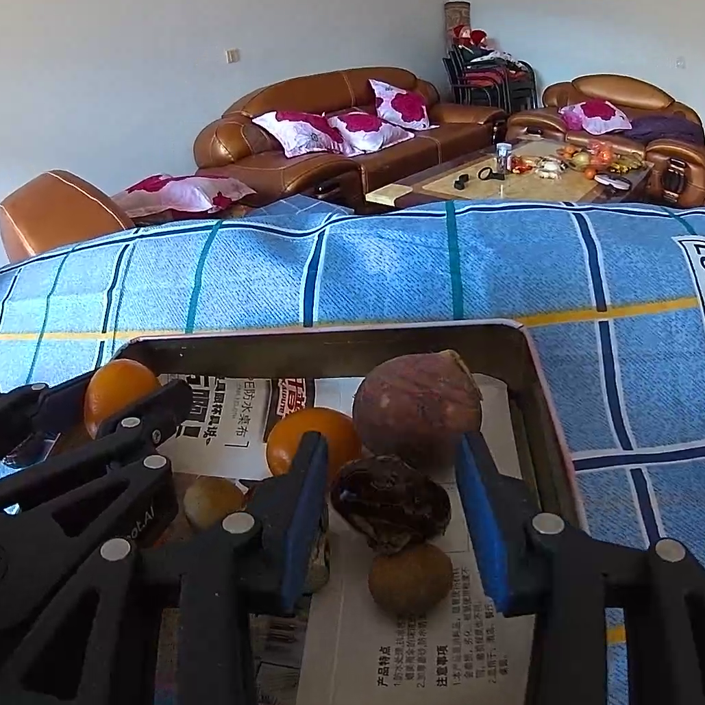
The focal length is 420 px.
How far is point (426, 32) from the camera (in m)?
3.201
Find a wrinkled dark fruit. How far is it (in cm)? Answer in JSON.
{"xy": [381, 497], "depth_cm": 12.7}
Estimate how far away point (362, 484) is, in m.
0.130
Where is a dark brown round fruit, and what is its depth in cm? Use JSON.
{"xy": [416, 404], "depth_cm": 14.4}
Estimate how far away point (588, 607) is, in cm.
5.1
